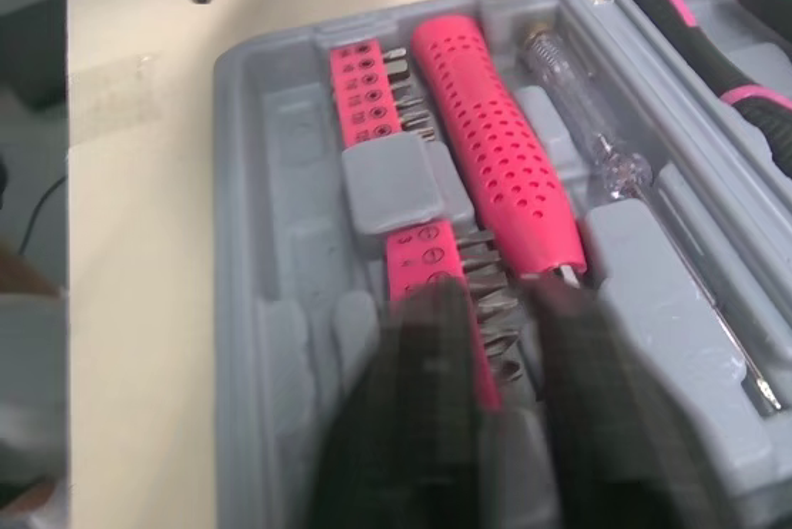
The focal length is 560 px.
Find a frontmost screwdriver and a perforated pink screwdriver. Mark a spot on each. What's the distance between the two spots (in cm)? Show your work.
Frontmost screwdriver: at (621, 168), depth ≈ 15.0 cm
Perforated pink screwdriver: at (523, 207), depth ≈ 13.4 cm
Gap across the image ≈ 3.0 cm
Depth gap = 15.0 - 13.4 = 1.6 cm
Total distance = √(gap across the image² + depth gap²) = √(3.0² + 1.6²) = 3.4 cm
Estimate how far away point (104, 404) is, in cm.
13.1
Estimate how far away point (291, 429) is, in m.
0.109
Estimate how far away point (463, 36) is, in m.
0.176
